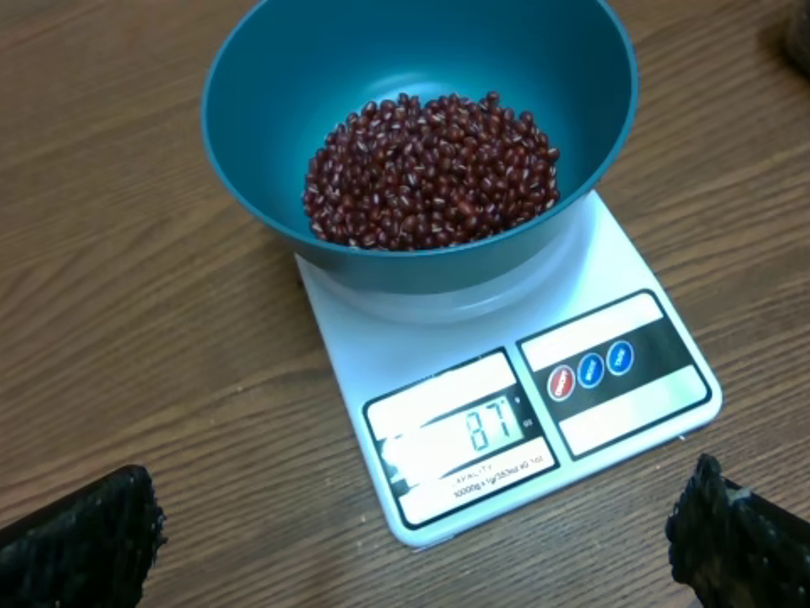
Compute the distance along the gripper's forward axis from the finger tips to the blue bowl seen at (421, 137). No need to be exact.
0.20 m
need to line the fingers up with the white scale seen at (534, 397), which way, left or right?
right
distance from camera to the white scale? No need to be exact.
0.23 m
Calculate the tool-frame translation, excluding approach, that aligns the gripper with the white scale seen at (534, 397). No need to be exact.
right by 0.05 m, down by 0.07 m
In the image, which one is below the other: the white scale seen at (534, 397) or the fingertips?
the fingertips
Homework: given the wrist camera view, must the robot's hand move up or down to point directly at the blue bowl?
up
